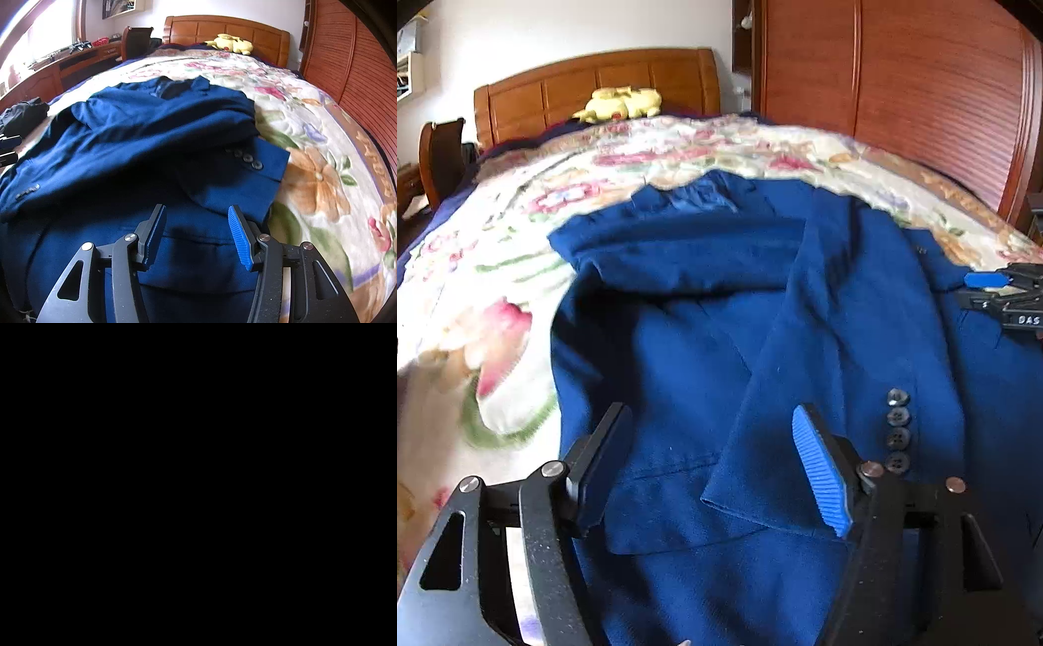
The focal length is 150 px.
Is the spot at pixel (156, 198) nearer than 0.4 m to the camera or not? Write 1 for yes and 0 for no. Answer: 1
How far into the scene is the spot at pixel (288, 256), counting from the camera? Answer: 0.065 m
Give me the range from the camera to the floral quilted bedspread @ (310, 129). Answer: 0.308 m
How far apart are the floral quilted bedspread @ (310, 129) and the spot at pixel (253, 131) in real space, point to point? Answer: 0.233 m
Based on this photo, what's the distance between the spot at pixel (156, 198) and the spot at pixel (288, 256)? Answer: 0.129 m
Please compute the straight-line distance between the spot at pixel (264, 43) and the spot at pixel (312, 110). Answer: 1.337 m
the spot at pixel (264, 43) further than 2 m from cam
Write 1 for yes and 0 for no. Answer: 0
